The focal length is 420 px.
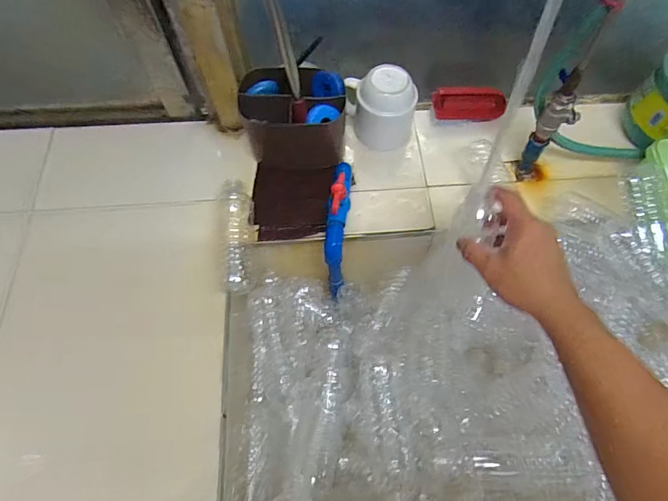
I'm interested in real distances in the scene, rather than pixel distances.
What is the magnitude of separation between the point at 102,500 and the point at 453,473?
23.53 inches

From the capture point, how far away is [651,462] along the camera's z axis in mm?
279

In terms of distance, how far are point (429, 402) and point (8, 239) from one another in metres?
0.660

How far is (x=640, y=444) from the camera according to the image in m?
0.286

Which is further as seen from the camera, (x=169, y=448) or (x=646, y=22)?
(x=169, y=448)

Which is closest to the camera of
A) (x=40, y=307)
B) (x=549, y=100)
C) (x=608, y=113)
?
(x=549, y=100)

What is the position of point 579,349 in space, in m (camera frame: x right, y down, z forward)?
(0.208, 0.083, 0.335)

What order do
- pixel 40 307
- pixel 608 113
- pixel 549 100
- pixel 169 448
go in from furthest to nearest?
pixel 169 448 > pixel 608 113 > pixel 40 307 > pixel 549 100

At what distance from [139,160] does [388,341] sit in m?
0.514

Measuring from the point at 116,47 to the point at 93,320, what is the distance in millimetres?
442

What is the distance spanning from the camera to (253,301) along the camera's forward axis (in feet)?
1.977

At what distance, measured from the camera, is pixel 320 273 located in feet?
2.261

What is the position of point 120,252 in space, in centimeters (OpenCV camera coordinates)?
(-39.3, 0.3, 80.3)

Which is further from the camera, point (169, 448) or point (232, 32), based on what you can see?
point (169, 448)

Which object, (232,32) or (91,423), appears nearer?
(232,32)

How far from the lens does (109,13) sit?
578 millimetres

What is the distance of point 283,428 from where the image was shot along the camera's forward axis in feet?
1.859

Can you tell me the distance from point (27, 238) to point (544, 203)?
79.9cm

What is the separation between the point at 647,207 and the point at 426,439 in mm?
453

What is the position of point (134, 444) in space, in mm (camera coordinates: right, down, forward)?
(-356, 351, 781)

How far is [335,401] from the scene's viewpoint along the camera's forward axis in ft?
1.865

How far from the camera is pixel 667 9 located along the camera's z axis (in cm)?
58.4

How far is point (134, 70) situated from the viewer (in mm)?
665
